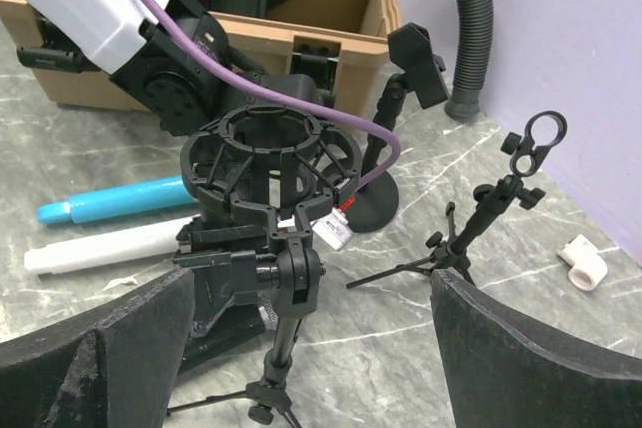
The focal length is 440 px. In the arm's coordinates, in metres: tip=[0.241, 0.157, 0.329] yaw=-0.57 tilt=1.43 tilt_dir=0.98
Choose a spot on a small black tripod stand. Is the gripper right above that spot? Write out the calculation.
Small black tripod stand: at (494, 196)
Going straight down, the gripper lands at: (278, 382)
Gap right in the picture ≈ 0.176 m
Gap up in the picture ≈ 0.158 m
Picture right, in the arm's axes = (cos(yaw), sin(yaw)) = (cos(-0.57), sin(-0.57)) = (0.842, -0.540)
Picture up, in the arm's axes = (-sin(yaw), cos(yaw)) = (0.540, 0.842)
Move = gap right × picture right + gap up × picture up = 0.176 × (0.842, -0.540) + 0.158 × (0.540, 0.842) = (0.234, 0.038) m
Target = tip + move = (0.241, 0.157) + (0.234, 0.038) = (0.475, 0.195) m
Length of the move = √(0.234² + 0.038²) = 0.237 m
Lined up (within 0.02 m)? 0.237 ≥ 0.02, so no
